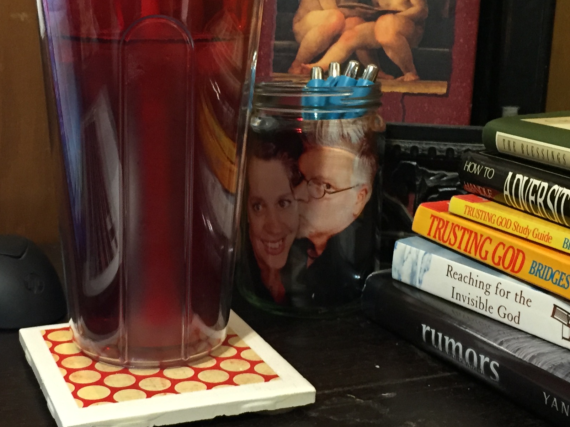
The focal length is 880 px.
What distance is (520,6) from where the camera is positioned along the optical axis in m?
0.76

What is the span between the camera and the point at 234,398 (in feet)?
1.59

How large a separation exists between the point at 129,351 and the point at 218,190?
11 centimetres

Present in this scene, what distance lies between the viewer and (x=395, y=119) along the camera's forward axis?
2.43ft

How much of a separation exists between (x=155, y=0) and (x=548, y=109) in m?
0.48

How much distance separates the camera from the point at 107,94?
0.49 meters

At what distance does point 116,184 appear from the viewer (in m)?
0.50

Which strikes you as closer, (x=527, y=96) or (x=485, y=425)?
(x=485, y=425)

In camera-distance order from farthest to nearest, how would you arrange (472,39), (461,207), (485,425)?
(472,39) → (461,207) → (485,425)

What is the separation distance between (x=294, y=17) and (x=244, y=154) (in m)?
0.20

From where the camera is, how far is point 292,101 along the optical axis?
1.96ft

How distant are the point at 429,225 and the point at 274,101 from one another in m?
0.14

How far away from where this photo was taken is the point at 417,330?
585mm

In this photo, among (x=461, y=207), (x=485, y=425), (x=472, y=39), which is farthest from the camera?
(x=472, y=39)

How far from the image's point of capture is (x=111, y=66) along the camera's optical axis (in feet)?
1.58

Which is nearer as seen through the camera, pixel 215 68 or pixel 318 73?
pixel 215 68

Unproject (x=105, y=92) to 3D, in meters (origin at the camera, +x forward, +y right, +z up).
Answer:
(0.49, -0.10, 0.07)

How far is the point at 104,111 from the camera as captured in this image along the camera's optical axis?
0.49 meters

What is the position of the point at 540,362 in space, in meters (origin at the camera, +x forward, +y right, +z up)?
(0.51, 0.14, -0.08)

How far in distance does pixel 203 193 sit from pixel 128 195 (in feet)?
0.15

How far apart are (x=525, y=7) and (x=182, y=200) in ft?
1.31

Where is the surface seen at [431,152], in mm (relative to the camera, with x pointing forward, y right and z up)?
(679, 110, 46)

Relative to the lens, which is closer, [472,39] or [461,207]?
[461,207]
